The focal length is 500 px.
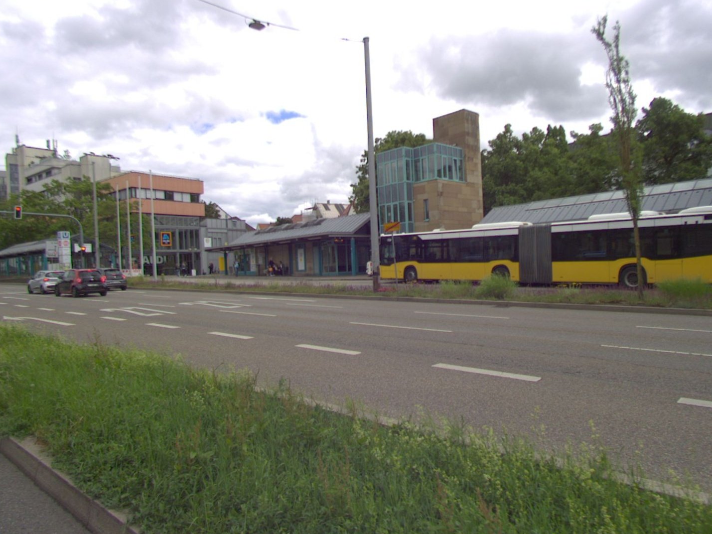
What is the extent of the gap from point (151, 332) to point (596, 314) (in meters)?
10.4

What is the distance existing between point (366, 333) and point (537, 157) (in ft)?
165

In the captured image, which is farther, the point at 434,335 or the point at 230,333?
the point at 230,333

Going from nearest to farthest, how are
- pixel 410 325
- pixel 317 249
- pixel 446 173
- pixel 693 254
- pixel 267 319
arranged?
pixel 410 325 < pixel 267 319 < pixel 693 254 < pixel 446 173 < pixel 317 249

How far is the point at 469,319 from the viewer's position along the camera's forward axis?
1158cm

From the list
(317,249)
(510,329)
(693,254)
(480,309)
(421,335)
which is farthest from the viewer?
(317,249)

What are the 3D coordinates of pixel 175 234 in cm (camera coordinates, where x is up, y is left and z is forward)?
(492, 2853, 7871)

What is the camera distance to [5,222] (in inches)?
2817

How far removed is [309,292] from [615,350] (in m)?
16.5

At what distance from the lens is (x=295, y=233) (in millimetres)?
43860

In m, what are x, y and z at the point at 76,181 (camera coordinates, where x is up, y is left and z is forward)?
(12.42, 41.81, 74.63)

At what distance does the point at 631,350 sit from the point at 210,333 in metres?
7.39

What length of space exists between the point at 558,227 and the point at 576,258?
5.05 ft

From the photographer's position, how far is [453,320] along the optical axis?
457 inches

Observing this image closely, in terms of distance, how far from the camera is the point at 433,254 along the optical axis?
29562 millimetres

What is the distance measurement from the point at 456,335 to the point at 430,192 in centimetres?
2550

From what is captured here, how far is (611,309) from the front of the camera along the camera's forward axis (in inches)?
529

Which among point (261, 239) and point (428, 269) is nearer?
point (428, 269)

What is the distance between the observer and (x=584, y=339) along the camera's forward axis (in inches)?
331

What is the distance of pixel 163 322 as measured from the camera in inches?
470

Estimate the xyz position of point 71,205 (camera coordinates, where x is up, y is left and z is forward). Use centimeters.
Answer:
(856, 4102, 7202)

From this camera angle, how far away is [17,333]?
298 inches

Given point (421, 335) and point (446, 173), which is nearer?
point (421, 335)
